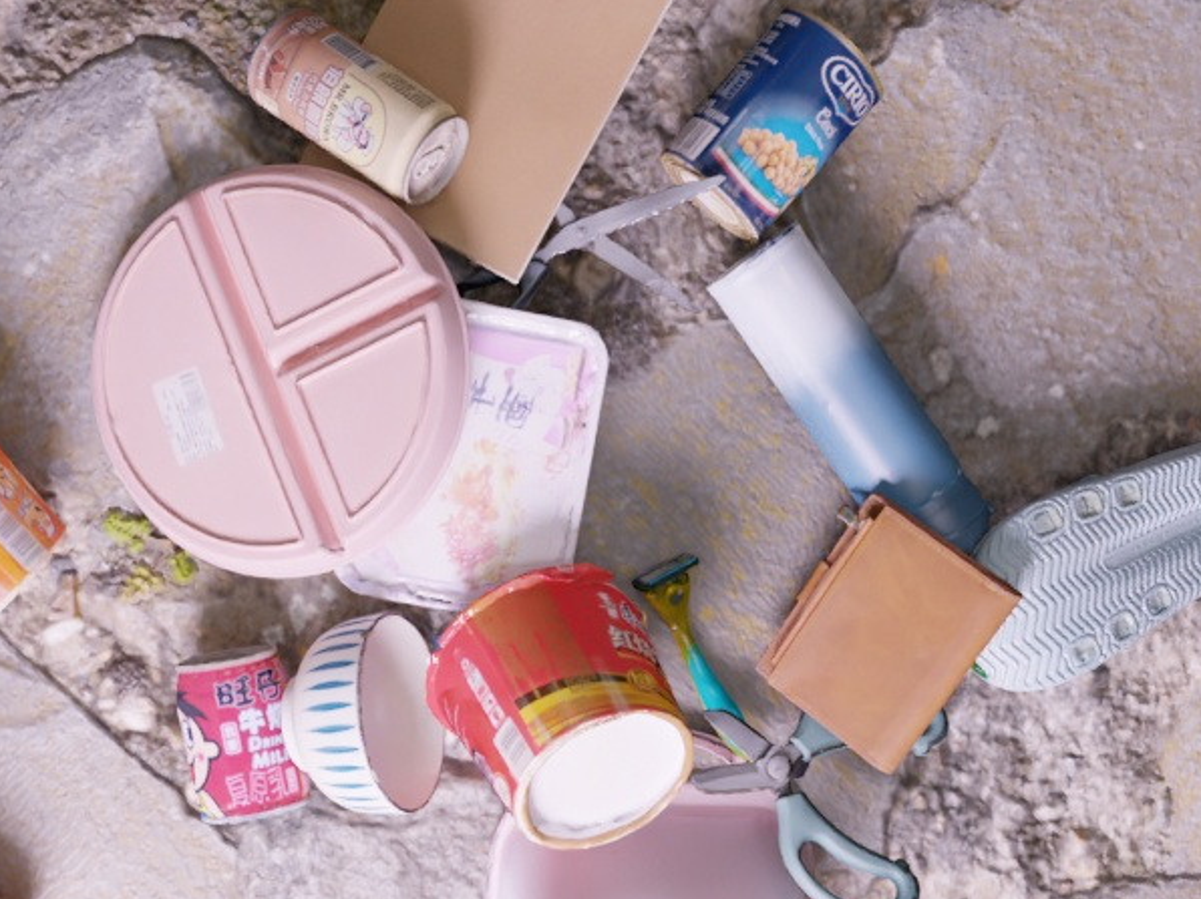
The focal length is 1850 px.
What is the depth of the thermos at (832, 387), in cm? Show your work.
Edges: (756, 250), (965, 552)
Physical size across the view ≈ 21.5 cm
Size in pixels = √((965 − 756)² + (552 − 250)²) = 367 px
Distance = focal length × physical size ÷ size in pixels = 1850 × 21.5 ÷ 367 = 108.4 cm
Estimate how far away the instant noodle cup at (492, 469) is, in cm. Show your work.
Edges: (568, 320), (435, 610)
Physical size across the view ≈ 18.5 cm
Size in pixels = √((568 − 435)² + (610 − 320)²) = 319 px
Distance = focal length × physical size ÷ size in pixels = 1850 × 18.5 ÷ 319 = 107.3 cm
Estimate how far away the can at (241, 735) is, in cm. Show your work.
Edges: (221, 653), (251, 820)
Physical size across the view ≈ 9.9 cm
Size in pixels = √((251 − 221)² + (820 − 653)²) = 170 px
Distance = focal length × physical size ÷ size in pixels = 1850 × 9.9 ÷ 170 = 107.7 cm
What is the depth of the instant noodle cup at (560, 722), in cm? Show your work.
Edges: (485, 595), (654, 819)
Physical size across the view ≈ 15.8 cm
Size in pixels = √((654 − 485)² + (819 − 595)²) = 281 px
Distance = focal length × physical size ÷ size in pixels = 1850 × 15.8 ÷ 281 = 104.0 cm
